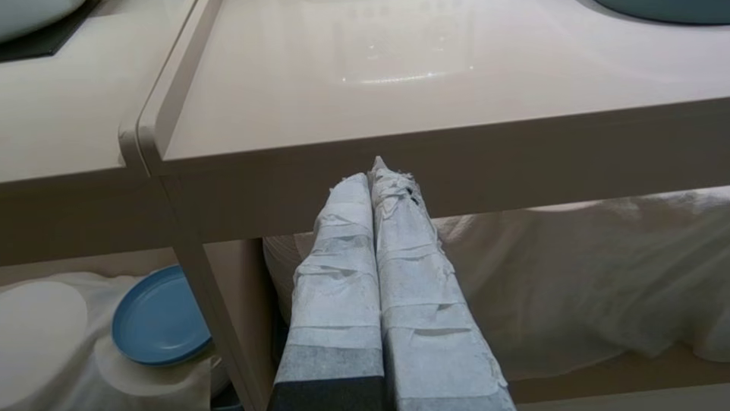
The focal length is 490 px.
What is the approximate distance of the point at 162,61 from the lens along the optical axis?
0.48 m

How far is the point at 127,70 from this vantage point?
1.712 feet

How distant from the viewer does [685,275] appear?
2.349 feet

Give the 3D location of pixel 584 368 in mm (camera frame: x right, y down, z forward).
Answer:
(328, 246, 751)

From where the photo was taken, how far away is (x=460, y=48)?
0.50 meters

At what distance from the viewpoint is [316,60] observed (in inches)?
19.94

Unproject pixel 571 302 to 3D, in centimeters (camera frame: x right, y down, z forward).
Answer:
(29.1, 13.8, 70.9)

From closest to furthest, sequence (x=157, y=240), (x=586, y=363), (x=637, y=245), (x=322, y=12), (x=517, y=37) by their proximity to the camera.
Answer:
1. (x=157, y=240)
2. (x=517, y=37)
3. (x=322, y=12)
4. (x=637, y=245)
5. (x=586, y=363)

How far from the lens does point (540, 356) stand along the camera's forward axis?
0.74 m

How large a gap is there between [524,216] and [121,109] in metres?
0.47

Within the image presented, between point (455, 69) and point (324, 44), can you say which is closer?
point (455, 69)

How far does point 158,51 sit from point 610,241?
618mm

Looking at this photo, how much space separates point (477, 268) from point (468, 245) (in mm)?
47

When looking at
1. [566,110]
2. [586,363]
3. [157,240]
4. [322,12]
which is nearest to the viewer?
[566,110]

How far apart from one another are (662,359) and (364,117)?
2.124ft

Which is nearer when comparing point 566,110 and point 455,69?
point 566,110

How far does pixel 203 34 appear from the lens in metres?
0.57

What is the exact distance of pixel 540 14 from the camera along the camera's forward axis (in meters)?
0.55

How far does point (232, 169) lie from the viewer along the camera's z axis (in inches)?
15.46

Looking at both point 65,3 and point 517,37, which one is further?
point 65,3

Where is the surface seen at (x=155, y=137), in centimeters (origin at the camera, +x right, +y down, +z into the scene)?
(-16.7, -5.5, 37.8)

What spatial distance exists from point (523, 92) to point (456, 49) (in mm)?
107

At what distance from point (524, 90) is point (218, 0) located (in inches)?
17.89
